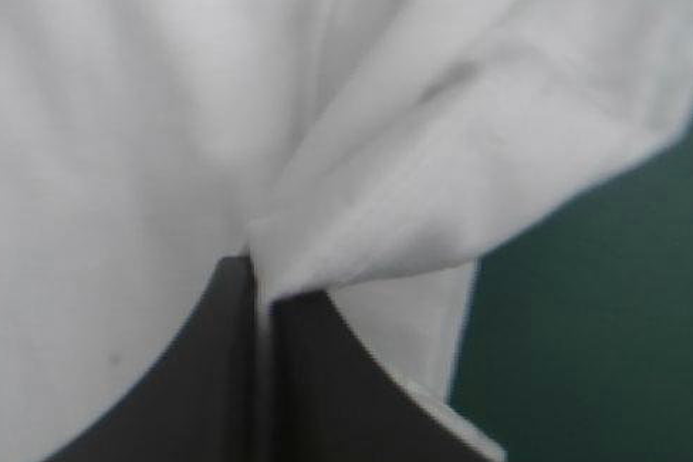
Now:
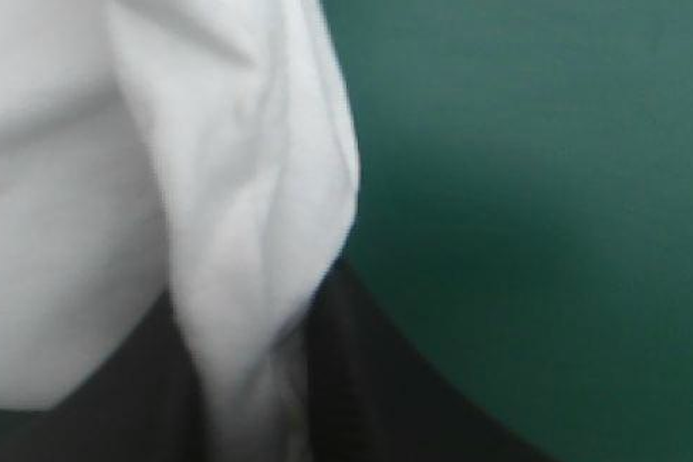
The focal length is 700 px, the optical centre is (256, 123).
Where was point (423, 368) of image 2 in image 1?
on the gripper
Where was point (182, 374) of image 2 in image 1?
on the gripper
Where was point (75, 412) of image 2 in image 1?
on the gripper
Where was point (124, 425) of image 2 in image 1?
on the gripper
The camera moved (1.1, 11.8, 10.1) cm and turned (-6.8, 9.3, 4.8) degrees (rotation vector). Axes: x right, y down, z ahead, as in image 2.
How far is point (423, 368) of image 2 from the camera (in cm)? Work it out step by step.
In image 1: it moves with the camera, so can't triangulate
Depth ≈ 8.5 cm
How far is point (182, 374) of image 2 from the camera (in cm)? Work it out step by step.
In image 1: it moves with the camera, so can't triangulate
Depth ≈ 8.2 cm
